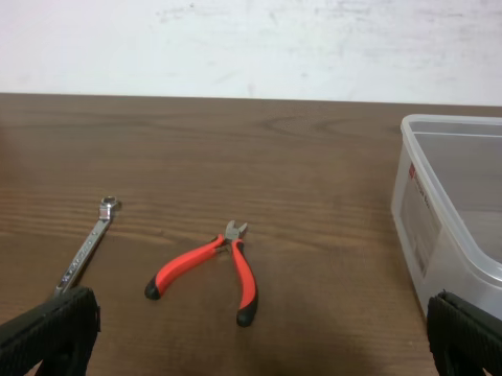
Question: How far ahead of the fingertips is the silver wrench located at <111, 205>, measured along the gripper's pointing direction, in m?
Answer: roughly 0.23 meters

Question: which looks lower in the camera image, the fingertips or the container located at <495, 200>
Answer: the fingertips

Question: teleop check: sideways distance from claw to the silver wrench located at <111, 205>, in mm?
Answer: 156 millimeters left

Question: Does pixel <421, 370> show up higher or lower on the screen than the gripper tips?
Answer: lower

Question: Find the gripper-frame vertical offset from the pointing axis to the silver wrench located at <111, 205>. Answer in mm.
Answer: 95 millimeters down

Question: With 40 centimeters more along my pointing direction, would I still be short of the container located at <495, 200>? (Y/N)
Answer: N

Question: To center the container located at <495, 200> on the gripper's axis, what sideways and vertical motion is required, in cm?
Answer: 24 centimeters right; 9 centimeters down

